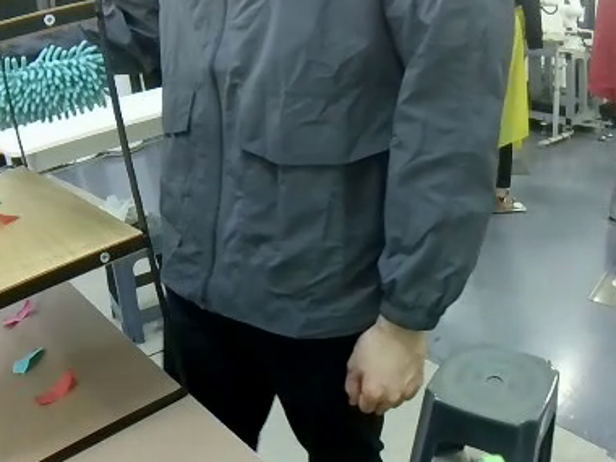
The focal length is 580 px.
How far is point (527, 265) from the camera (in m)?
2.372
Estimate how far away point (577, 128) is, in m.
4.309
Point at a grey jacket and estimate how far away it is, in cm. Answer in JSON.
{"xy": [329, 42], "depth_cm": 49.4}
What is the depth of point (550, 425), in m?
1.241
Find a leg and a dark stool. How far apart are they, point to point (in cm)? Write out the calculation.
Leg: pixel (341, 436), depth ≈ 80.7 cm
Dark stool: pixel (491, 399), depth ≈ 113.1 cm
Gap in the image plane ≈ 33.8 cm
Depth gap = 113.1 − 80.7 = 32.4 cm
Straight-line distance = √(gap in the image plane² + depth gap²) = √(33.8² + 32.4²) = 46.8 cm
